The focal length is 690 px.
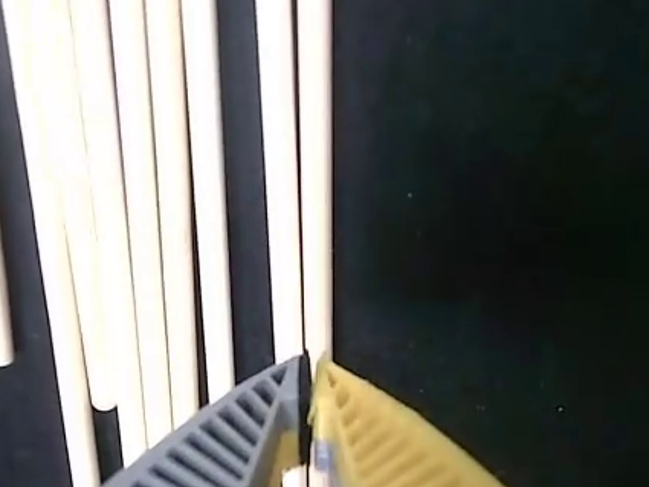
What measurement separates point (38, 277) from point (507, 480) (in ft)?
0.360

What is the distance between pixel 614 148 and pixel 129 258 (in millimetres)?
94

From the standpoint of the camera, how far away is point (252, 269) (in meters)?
0.137

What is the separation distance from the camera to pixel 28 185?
0.437 ft

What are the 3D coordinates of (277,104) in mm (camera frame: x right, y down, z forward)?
(-8, -25, 125)

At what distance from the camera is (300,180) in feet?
0.433

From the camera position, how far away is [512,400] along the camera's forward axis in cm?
14.6

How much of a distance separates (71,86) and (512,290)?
0.091 meters

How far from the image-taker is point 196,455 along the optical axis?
0.327 ft

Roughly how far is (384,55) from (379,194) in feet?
0.082

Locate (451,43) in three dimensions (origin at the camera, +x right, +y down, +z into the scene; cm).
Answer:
(2.2, -3.4, 12.0)

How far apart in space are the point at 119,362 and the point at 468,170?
8.1 cm

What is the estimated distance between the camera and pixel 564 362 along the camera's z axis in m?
0.142

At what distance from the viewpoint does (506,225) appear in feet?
0.434

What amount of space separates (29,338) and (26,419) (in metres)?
0.020

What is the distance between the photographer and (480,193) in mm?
130

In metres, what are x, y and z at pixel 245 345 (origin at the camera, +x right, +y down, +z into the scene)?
(-0.017, 0.021, 0.144)

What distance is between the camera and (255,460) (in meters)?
0.099
